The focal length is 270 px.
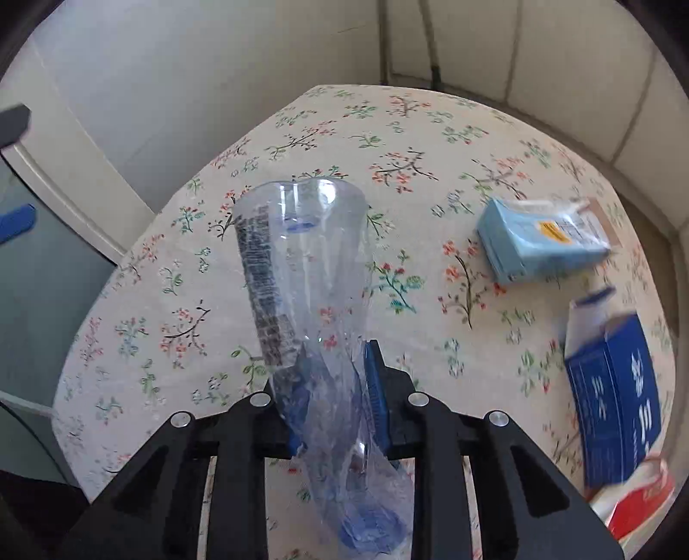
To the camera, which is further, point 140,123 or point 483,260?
point 140,123

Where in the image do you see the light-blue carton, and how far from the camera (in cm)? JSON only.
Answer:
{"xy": [543, 246], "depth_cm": 12.2}

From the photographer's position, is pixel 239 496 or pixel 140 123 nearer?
pixel 239 496

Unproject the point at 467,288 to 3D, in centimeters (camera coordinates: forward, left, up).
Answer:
(15.8, -8.3, -0.2)

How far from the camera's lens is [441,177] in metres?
0.191

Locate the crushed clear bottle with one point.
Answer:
(302, 267)

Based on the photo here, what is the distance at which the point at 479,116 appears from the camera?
21.9 cm

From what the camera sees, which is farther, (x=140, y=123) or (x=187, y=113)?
(x=187, y=113)

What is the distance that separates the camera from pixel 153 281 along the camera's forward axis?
202mm

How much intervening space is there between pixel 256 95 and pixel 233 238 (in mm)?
380

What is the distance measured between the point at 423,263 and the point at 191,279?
0.180 metres

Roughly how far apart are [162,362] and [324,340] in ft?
0.563

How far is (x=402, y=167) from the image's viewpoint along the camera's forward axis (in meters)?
0.202

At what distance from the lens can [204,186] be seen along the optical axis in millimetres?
245

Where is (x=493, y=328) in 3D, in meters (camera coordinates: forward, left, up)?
(0.145, -0.097, -0.027)

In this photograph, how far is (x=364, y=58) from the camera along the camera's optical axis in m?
0.533

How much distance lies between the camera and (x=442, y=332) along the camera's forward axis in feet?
0.494

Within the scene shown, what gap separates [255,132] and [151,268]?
0.204 metres

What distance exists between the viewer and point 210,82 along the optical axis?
1.004 ft
